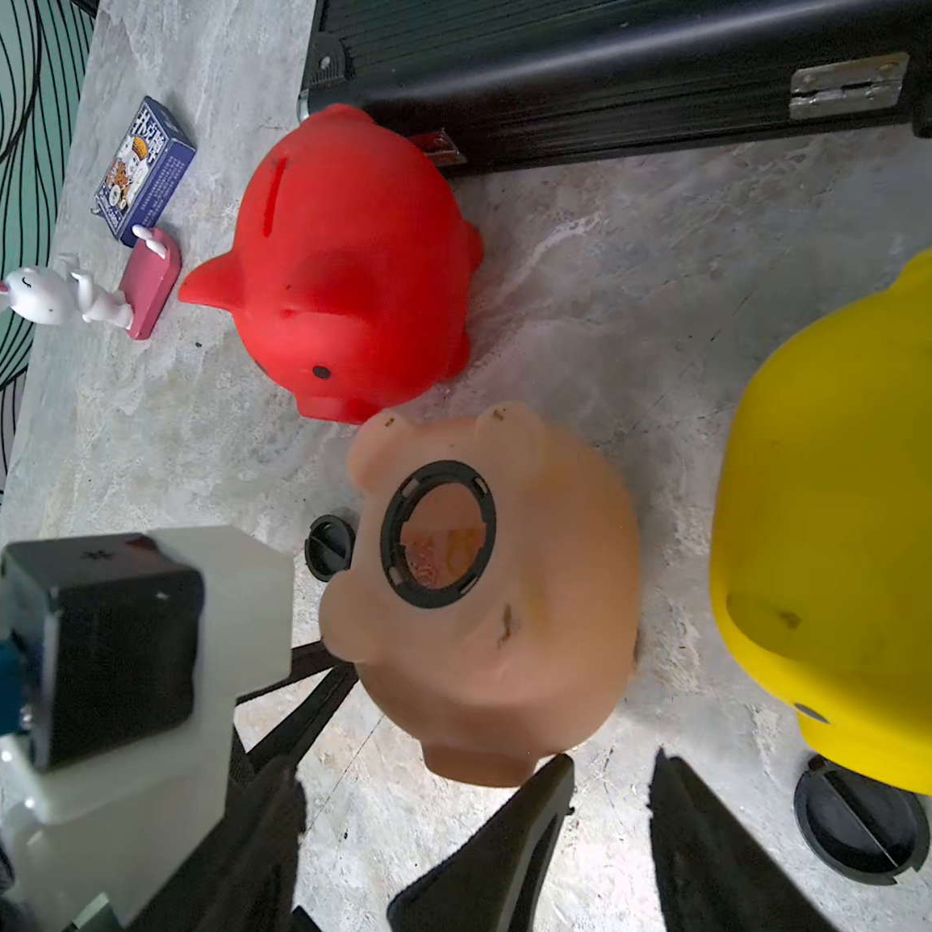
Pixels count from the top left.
depth reading for the black plug	184 mm.
left or right from the gripper to the red pig located at (353, 267)	Left.
remaining TCP advance to the red pig located at (353, 267)	151 mm.
fingertip-to-yellow pig located at (930, 546) displacement	Right by 91 mm, then up by 29 mm, then forward by 28 mm.
sideways and up-down TCP shift to the black plug	Right by 135 mm, then down by 93 mm.
Up/down to aim the jaws at the red pig located at (353, 267) (camera frame)	Up.
